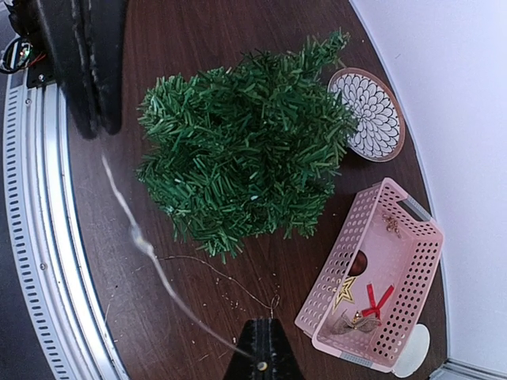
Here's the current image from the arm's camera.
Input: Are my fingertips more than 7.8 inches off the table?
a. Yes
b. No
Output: a
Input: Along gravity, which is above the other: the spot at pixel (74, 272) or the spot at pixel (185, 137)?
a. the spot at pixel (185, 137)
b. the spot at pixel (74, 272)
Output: a
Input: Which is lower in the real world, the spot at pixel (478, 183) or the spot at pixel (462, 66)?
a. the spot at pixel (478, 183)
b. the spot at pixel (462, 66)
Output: a
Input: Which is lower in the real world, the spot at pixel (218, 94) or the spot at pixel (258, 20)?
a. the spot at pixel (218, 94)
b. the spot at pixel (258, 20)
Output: b
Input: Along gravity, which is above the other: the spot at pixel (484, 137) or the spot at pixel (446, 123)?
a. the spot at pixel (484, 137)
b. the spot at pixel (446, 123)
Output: a
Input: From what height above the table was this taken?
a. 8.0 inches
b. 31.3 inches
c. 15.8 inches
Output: c
